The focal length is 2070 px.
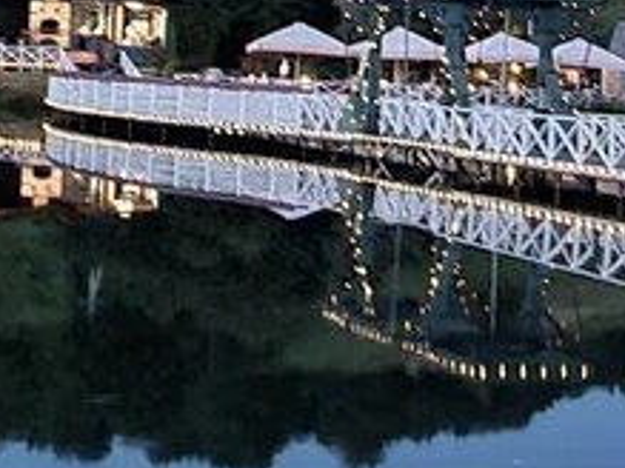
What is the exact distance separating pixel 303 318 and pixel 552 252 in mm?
5581

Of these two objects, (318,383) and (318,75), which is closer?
(318,383)

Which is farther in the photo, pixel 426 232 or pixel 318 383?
pixel 426 232

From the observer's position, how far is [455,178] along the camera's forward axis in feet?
107

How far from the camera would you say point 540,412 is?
44.7 ft

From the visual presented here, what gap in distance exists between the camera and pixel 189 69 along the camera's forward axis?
5788 centimetres

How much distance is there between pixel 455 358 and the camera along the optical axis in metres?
15.6

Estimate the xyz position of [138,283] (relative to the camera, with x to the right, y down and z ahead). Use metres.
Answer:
(-1.60, 0.46, 19.58)

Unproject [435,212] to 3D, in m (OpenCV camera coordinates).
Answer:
(1.60, -0.28, 26.95)

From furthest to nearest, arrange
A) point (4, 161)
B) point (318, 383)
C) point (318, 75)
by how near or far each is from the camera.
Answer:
point (318, 75)
point (4, 161)
point (318, 383)

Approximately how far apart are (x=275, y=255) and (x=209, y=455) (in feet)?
32.9

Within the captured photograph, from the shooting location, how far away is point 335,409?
1345cm

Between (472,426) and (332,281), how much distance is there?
687cm

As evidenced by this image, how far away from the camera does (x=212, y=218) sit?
26.1 meters

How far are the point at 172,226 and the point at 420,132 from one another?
30.8 feet

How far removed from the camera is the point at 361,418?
43.3 ft

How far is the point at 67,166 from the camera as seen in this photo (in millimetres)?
35314

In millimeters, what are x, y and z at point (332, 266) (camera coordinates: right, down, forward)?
(212, 327, 20955)

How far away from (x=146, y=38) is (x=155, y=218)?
3712 centimetres

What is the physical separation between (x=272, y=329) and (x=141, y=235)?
291 inches

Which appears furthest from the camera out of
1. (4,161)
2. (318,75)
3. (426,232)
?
(318,75)

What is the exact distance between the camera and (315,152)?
39.4 meters
